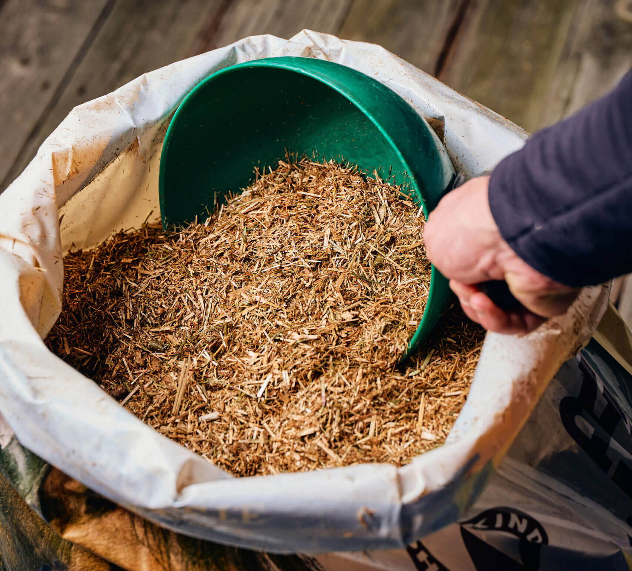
Q1. Before the grasp: does the green plastic scoop fit within a 40 cm grip aperture?
A1. yes

